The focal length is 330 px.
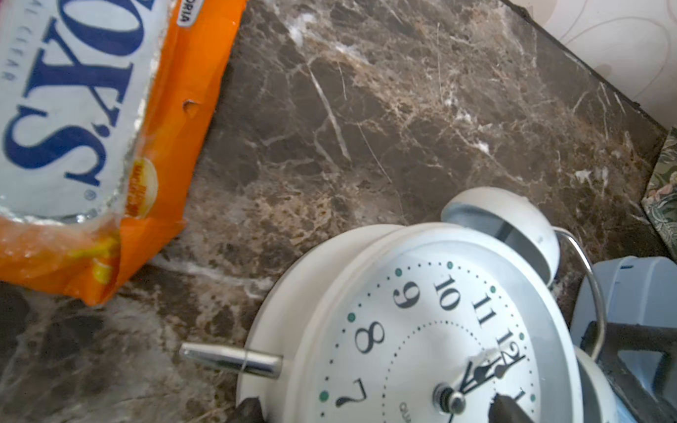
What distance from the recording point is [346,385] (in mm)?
89

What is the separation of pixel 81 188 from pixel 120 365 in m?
0.053

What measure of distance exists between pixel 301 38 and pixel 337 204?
76 millimetres

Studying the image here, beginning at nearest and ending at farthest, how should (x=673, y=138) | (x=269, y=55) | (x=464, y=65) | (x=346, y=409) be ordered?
(x=346, y=409), (x=269, y=55), (x=464, y=65), (x=673, y=138)

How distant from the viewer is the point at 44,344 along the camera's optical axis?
106 millimetres

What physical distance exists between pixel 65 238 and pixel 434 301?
102 mm

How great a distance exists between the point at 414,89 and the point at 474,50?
0.062 m

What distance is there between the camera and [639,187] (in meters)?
0.248

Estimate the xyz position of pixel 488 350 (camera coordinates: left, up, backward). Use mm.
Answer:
(-51, -44, -105)

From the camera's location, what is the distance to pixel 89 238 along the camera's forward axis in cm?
9.6

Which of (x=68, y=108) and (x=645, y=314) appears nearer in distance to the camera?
(x=68, y=108)

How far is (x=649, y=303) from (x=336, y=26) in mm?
213

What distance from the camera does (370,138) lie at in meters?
0.164

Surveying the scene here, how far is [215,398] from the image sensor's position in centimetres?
11.7

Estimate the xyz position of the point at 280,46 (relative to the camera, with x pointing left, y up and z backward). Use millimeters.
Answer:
(25, 70, -158)

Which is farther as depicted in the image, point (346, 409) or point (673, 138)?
point (673, 138)

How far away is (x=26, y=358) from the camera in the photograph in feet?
0.342

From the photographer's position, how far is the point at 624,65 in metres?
0.289

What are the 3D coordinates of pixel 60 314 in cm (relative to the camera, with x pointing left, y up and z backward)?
(8.3, -2.9, -10.9)

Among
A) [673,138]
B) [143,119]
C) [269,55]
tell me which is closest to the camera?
[143,119]

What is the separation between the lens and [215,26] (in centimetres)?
13.0

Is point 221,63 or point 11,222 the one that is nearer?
point 11,222

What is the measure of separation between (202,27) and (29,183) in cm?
7.1
